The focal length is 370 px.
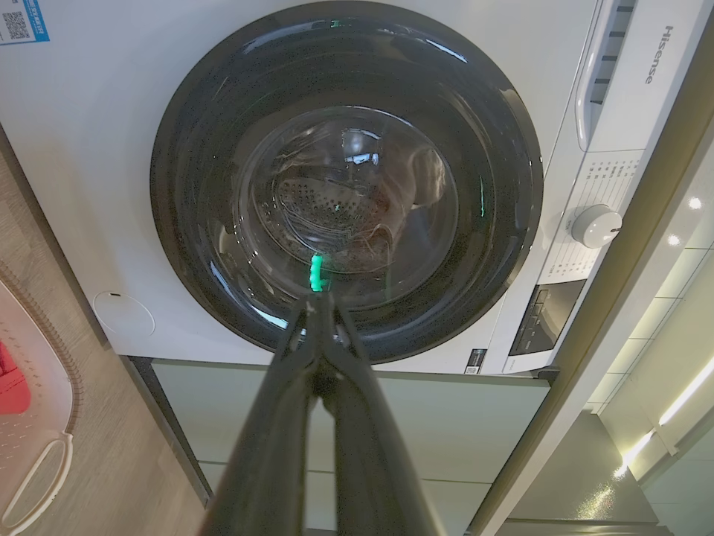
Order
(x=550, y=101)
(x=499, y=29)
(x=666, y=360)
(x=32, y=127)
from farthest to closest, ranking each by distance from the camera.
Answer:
1. (x=666, y=360)
2. (x=32, y=127)
3. (x=550, y=101)
4. (x=499, y=29)

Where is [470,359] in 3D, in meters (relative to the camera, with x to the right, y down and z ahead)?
(0.189, 0.152, 0.632)

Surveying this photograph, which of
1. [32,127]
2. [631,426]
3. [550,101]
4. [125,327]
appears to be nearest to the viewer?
[550,101]

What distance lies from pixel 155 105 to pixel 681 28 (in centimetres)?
54.4

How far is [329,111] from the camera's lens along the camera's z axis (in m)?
0.412

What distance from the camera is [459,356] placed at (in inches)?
24.69

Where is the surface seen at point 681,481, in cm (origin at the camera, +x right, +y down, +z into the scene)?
(107.9, 71.0, 124.9)

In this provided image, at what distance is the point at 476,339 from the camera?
600 millimetres

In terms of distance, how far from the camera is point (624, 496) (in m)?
1.353

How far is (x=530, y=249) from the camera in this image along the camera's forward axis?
0.493m

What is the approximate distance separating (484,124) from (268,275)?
0.337m

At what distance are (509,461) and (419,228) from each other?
64.8 centimetres

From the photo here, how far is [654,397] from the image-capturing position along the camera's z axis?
1206 millimetres

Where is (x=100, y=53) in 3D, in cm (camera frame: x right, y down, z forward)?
(-28.2, -23.7, 36.7)

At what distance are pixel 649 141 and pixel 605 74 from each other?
99 millimetres

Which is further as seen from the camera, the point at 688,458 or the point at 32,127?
the point at 688,458

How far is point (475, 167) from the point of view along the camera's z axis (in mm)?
421

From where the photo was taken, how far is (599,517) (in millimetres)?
1309

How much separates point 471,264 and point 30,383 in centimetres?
57.3

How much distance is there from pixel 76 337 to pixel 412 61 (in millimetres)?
691

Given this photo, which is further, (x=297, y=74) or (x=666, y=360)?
(x=666, y=360)

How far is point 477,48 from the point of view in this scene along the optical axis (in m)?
0.340

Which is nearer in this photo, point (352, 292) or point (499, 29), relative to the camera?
point (499, 29)
